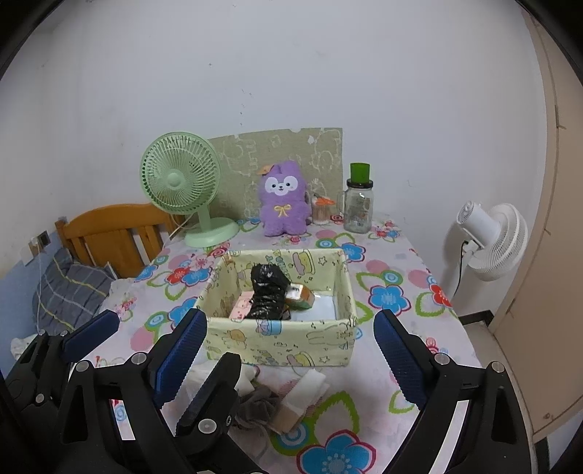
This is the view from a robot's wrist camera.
Q: How far is the spot at [180, 189] from where the picture was taken? (Unit: inches) Answer in a sentence.
A: The camera sees the spot at [180, 189] at a depth of 18.6 in.
Q: which is nearer, the spot at [238, 277] or the spot at [336, 141]
Answer in a sentence.
A: Comparing the spot at [238, 277] and the spot at [336, 141], the smaller distance from the camera belongs to the spot at [238, 277].
Q: Estimate the camera's range to the spot at [199, 68]. (Unit: inches) Answer in a sentence.
A: From the lens, the spot at [199, 68] is about 19.2 in away.
Q: In this picture, how far from the camera is the spot at [419, 127]? (Unit: inches) Answer in a sentence.
A: The spot at [419, 127] appears at a camera distance of 21.6 in.
Q: How far off is the spot at [341, 137] from whoever took this picture? (Unit: inches) Answer in a sentence.
A: The distance between the lens and the spot at [341, 137] is 23.6 in.
Q: How far apart, point to point, are the spot at [419, 127] and the spot at [306, 63]? (Unit: inches) Answer in a sentence.
A: Going straight from the spot at [419, 127] to the spot at [306, 63] covers 15.8 in.
